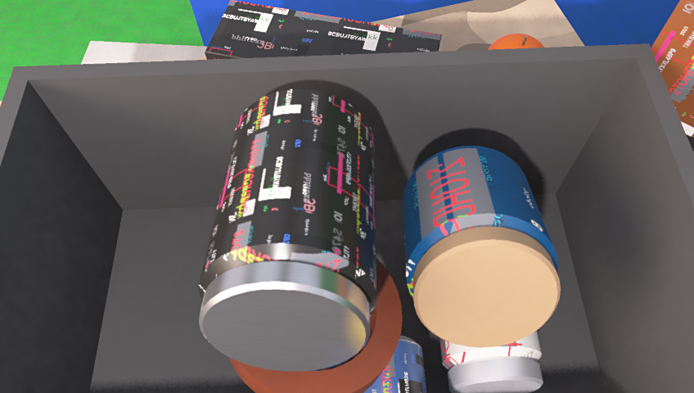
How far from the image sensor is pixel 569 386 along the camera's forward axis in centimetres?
41.9

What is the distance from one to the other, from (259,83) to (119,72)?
0.283 feet

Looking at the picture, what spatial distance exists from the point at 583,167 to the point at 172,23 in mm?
1624

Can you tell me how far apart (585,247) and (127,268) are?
366mm

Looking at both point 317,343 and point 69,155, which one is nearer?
point 317,343

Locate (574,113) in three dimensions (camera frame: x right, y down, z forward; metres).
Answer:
(0.160, -0.058, 0.403)

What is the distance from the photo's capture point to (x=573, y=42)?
1.950 feet

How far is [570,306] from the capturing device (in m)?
0.450

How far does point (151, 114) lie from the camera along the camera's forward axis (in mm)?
387

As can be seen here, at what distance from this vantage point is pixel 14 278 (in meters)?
0.332

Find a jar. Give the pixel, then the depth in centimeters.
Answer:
(293, 237), 25.6 centimeters

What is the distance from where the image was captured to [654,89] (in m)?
0.343

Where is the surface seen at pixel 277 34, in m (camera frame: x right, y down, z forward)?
(-0.062, -0.145, 0.517)

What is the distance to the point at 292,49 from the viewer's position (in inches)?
19.97

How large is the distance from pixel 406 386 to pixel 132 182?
0.267 metres

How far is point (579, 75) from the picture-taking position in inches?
14.51

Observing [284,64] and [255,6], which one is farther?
[255,6]

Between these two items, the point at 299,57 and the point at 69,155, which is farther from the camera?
the point at 69,155
